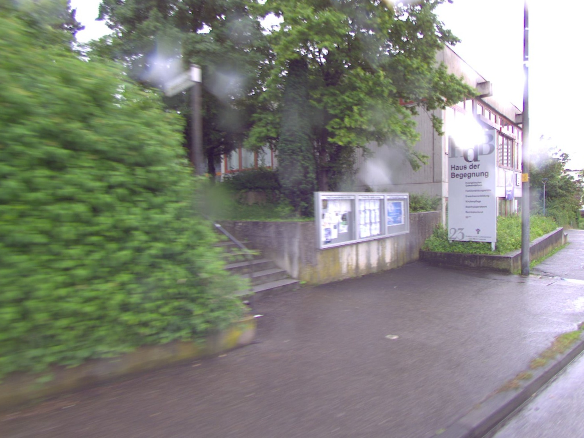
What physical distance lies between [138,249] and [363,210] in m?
6.19

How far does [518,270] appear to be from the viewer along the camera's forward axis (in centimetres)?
993

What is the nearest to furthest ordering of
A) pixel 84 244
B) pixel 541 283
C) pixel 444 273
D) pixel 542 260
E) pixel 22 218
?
pixel 22 218
pixel 84 244
pixel 541 283
pixel 444 273
pixel 542 260

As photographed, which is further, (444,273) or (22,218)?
(444,273)

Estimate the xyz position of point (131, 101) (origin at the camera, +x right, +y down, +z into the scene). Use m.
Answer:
(-1.49, -1.05, 3.70)

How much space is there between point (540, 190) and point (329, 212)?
109 feet

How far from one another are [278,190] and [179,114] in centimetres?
466

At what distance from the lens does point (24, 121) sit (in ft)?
10.3

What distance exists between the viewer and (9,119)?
315 cm

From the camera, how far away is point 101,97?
368 cm

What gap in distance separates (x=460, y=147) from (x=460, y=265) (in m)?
3.29

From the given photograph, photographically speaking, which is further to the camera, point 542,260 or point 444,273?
point 542,260

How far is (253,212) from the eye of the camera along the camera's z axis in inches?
359

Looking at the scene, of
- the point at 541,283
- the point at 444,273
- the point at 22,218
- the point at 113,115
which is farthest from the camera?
the point at 444,273

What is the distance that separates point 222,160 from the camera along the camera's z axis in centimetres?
1645

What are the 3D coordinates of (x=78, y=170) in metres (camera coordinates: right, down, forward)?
(-1.70, -0.37, 3.18)

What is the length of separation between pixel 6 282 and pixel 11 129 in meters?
1.08

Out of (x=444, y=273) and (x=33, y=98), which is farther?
(x=444, y=273)

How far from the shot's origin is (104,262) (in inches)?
128

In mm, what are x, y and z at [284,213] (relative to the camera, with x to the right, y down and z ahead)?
(-159, -122, 8481)

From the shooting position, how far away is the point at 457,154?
11065 mm

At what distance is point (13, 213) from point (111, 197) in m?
0.70

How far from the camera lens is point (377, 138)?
11.7 metres
